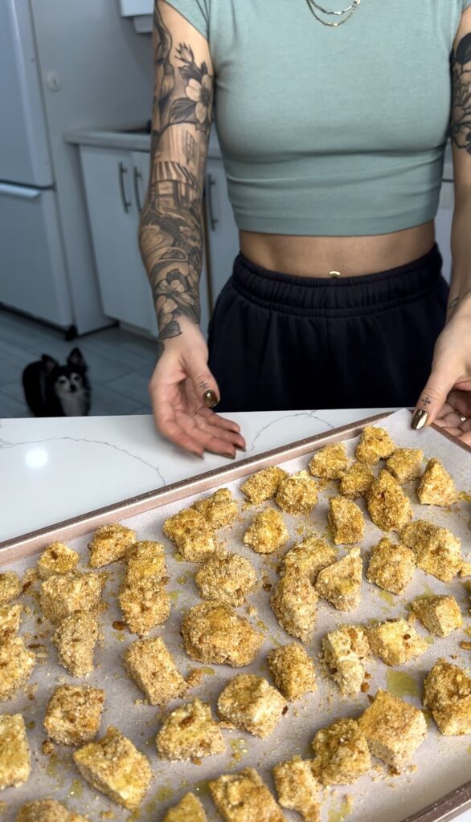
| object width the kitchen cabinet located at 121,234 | 0.34 metres |
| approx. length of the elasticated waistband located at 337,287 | 0.30 metres |
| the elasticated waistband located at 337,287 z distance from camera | 1.64 metres |
